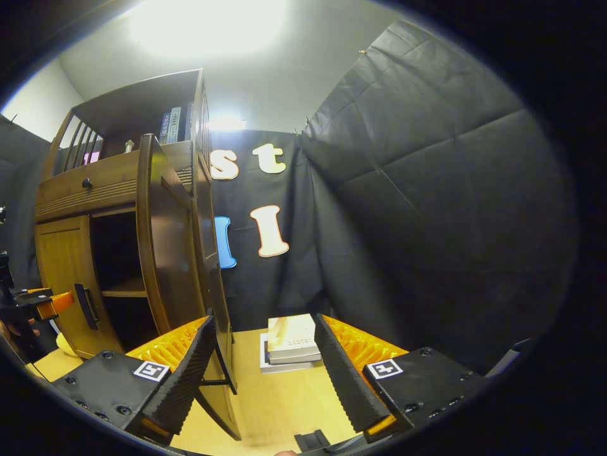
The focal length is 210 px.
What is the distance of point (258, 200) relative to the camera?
1.106 m

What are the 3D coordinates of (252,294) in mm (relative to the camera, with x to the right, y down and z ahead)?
(-252, 392, 969)

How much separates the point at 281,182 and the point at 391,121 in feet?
2.579

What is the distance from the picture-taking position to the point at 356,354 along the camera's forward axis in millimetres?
88

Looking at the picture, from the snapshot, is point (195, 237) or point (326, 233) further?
point (326, 233)

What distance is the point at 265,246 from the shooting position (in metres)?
1.050

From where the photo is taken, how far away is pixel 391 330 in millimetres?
648

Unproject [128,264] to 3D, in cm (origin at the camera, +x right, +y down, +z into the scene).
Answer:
(-64.5, 15.6, 54.0)

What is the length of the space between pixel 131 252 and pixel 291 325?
26.80 inches

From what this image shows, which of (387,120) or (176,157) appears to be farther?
(387,120)

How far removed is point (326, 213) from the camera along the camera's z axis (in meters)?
1.076

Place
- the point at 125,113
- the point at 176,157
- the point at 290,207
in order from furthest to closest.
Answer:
the point at 290,207, the point at 125,113, the point at 176,157

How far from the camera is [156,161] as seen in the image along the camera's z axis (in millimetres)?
132

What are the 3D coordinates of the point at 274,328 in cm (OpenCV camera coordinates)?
(-8.8, 40.6, 63.9)

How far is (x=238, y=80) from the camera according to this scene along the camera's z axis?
128.4 centimetres

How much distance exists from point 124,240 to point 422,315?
109.6cm

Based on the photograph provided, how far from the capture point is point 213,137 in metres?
1.148

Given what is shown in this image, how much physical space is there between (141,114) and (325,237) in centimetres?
111.5

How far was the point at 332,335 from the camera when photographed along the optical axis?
0.108 meters

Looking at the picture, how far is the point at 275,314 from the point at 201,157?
3.044 feet

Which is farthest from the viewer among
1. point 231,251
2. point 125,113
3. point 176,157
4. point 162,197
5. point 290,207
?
point 290,207

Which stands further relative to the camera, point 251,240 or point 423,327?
point 251,240

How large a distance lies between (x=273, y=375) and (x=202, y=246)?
506 mm
